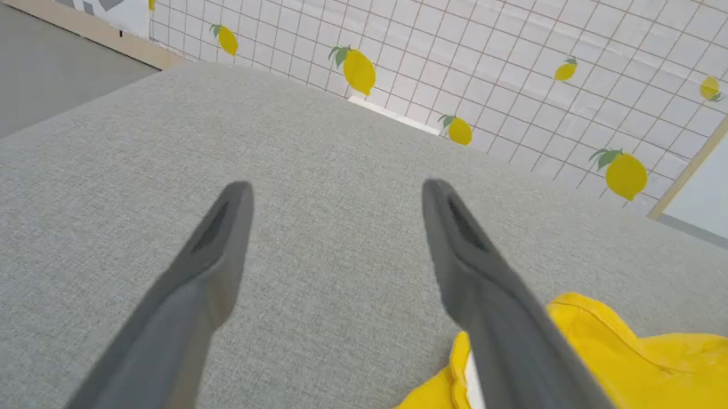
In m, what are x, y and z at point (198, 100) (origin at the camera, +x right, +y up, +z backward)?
(-0.157, 0.099, -0.392)

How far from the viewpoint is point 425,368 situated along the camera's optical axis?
23.3 centimetres

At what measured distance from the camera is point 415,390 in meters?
0.21

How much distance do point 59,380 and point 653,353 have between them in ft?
1.02

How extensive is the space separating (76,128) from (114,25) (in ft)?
3.19

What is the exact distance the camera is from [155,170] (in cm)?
29.9

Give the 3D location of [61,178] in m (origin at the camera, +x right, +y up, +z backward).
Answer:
(-0.205, 0.017, -0.274)

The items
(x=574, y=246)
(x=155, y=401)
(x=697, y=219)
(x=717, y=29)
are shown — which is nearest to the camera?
(x=155, y=401)

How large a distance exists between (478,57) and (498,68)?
4.7cm

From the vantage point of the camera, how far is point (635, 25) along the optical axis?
30.64 inches

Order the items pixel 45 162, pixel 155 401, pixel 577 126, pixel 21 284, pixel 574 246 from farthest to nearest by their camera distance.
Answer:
pixel 577 126 → pixel 574 246 → pixel 45 162 → pixel 21 284 → pixel 155 401

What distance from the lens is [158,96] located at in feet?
1.26

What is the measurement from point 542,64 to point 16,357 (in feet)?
2.97

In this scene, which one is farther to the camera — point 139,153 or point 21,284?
point 139,153

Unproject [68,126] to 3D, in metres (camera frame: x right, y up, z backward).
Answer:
(-0.237, 0.062, -0.321)

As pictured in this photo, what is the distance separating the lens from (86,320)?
20.6 cm

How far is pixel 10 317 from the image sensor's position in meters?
0.20

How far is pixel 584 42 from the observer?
81.5cm

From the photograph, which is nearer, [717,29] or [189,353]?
[189,353]

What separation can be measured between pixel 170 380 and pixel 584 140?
0.98 m

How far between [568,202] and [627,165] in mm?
603

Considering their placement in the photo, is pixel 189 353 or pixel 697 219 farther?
pixel 697 219

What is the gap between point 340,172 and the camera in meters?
0.35
